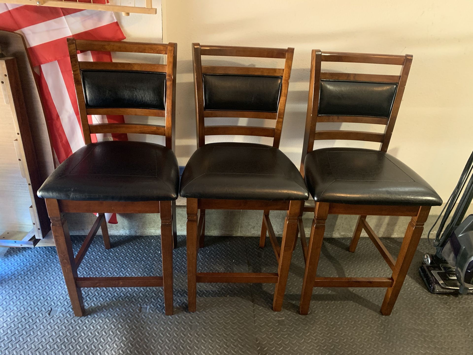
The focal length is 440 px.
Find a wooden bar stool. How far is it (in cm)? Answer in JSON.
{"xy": [117, 161], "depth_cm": 156.0}
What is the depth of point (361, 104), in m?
1.746
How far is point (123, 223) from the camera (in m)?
2.119
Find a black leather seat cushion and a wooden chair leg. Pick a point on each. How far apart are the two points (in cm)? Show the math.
Black leather seat cushion: pixel (115, 173), depth ~ 149.1 cm
Wooden chair leg: pixel (65, 255), depth ~ 157.7 cm
Gap across the image ~ 35.6 cm
Depth gap = 157.7 - 149.1 = 8.6 cm
Distance = sqrt(gap across the image**2 + depth gap**2) = sqrt(35.6**2 + 8.6**2) = 36.6 cm
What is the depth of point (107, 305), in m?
1.756
